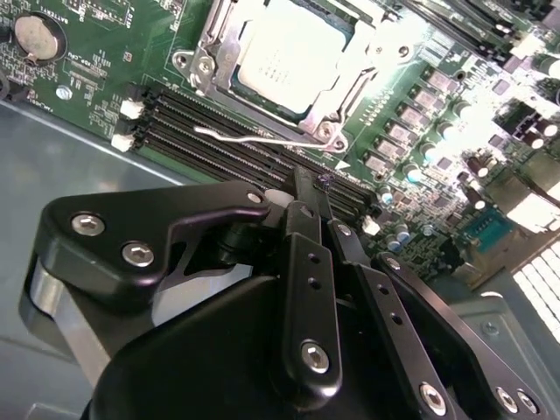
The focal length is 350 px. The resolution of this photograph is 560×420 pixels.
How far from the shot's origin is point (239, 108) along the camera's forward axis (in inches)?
7.26

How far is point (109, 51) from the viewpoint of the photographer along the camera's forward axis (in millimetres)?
174

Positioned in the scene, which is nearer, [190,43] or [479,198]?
[190,43]

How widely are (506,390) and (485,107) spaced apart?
14.8cm

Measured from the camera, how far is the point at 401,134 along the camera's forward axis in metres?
0.182

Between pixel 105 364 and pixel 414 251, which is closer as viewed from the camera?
pixel 105 364

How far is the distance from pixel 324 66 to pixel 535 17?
3.50 inches

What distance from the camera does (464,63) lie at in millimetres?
167

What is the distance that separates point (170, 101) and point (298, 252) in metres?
0.130

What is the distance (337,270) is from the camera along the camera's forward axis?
0.106 m

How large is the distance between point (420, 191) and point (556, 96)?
0.079m

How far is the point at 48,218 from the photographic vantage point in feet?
0.222

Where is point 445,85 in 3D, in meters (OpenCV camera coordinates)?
(0.081, -0.060, 0.167)

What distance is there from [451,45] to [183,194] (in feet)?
0.485

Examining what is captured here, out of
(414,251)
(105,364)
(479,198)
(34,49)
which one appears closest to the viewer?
(105,364)

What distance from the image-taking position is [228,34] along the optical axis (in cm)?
16.0

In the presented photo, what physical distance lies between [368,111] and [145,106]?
0.381 feet

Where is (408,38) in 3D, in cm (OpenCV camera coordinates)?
(6.1, -8.0, 16.2)

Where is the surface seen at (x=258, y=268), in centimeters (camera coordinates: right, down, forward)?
(-0.6, 1.9, 10.9)

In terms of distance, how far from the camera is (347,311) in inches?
3.55

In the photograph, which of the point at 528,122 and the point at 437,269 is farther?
the point at 437,269

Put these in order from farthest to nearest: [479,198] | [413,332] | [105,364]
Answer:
1. [479,198]
2. [413,332]
3. [105,364]

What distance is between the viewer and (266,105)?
0.596ft
